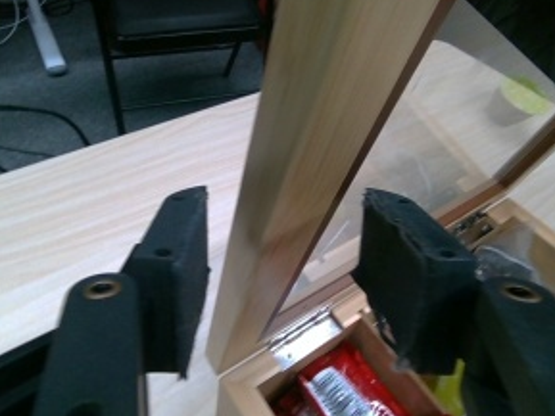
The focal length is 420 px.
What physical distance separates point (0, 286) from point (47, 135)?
114.0 cm

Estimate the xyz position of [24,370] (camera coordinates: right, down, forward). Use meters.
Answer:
(-0.039, 0.025, 0.061)

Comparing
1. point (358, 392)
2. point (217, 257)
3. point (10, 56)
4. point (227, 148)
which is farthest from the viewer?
point (10, 56)

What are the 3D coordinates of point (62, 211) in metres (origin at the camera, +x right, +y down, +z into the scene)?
(-0.173, 0.003, 0.324)

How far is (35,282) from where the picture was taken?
0.927 ft

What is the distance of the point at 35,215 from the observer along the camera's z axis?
31.9 cm

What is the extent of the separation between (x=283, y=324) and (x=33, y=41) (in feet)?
5.946

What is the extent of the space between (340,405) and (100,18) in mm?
1015

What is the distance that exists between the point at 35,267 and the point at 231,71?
142.2 cm

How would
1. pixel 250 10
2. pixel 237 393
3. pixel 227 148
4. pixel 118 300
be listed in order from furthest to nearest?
pixel 250 10 → pixel 227 148 → pixel 237 393 → pixel 118 300

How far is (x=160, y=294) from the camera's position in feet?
0.242

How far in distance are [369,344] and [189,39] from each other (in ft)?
3.131

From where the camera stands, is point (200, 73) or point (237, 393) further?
point (200, 73)

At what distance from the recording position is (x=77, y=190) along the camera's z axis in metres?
0.341

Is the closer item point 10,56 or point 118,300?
point 118,300

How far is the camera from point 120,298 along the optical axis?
0.065 m

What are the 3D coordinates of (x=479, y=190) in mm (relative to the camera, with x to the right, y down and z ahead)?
(126, -11, 268)

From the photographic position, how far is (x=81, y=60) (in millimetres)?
1521

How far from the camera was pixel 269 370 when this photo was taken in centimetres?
19.4

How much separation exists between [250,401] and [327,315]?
2.28 inches

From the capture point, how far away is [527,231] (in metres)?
0.277

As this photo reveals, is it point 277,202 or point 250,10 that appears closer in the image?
point 277,202

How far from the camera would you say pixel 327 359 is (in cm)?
21.9
